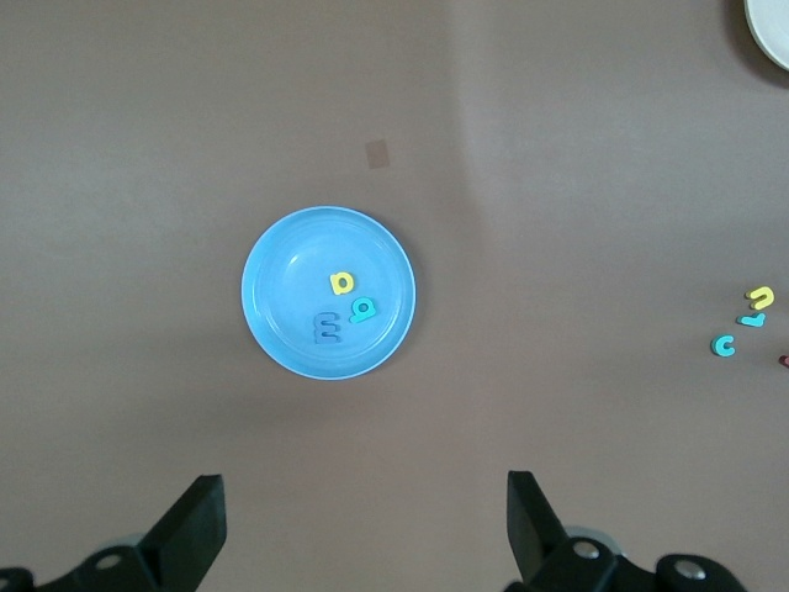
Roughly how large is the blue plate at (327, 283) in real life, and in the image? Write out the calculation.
Actual size ≈ 19.8 cm
Edges: (328, 206), (328, 379)
Size in the image = 379 − 206 = 173 px
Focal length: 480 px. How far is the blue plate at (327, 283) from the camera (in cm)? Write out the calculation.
Depth = focal length × actual size / size in the image = 480 × 19.8 / 173 = 54.9 cm
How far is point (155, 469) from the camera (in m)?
0.602
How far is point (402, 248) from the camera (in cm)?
53.1
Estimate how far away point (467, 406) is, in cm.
58.1
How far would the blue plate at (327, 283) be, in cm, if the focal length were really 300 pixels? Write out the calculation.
Depth = focal length × actual size / size in the image = 300 × 19.8 / 173 = 34.3 cm
